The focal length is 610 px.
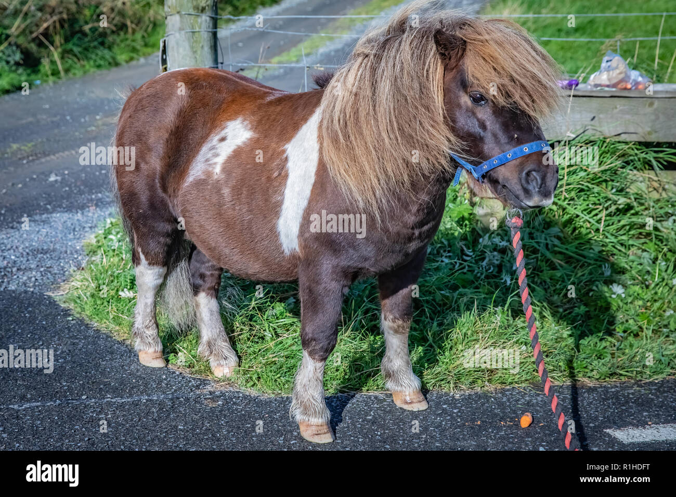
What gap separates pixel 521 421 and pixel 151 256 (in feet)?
8.32

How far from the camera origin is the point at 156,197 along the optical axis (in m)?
3.88

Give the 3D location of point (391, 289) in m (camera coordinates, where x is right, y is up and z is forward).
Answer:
(0.31, -0.24, 3.55)

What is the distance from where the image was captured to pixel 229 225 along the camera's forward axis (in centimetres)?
349

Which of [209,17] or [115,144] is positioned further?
[209,17]

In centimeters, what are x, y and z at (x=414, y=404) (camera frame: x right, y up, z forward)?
(46, -95, 370)

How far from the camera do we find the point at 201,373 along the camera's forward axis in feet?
13.6

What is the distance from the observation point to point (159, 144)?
3.80m

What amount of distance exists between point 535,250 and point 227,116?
279 centimetres

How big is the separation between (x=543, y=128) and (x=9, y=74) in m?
10.7

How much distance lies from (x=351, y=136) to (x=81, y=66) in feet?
35.5

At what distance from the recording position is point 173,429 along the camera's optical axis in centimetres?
344

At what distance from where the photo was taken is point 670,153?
18.0ft

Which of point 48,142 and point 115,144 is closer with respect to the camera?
point 115,144

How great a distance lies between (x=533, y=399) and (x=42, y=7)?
11657mm

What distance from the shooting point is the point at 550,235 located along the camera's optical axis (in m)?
5.08

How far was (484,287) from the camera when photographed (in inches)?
187

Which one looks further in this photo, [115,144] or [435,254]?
[435,254]

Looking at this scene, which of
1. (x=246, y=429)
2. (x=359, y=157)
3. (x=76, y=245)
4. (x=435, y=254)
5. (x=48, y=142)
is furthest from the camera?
(x=48, y=142)

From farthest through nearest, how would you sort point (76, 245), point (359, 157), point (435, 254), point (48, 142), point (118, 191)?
point (48, 142)
point (76, 245)
point (435, 254)
point (118, 191)
point (359, 157)

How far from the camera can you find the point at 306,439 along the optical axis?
132 inches

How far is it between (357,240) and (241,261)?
0.82 m
